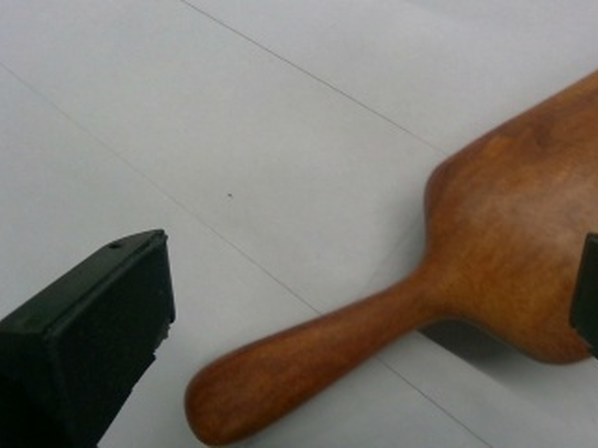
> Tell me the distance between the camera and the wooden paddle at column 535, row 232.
124 millimetres
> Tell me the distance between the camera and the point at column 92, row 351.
68 millimetres
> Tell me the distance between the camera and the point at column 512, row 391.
148 millimetres
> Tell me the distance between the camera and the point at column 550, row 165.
129 millimetres
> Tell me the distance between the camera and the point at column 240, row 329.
172 millimetres
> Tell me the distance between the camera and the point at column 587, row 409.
142 millimetres
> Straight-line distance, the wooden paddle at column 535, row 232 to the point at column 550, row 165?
24 millimetres
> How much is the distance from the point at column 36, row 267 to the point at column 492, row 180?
199 millimetres
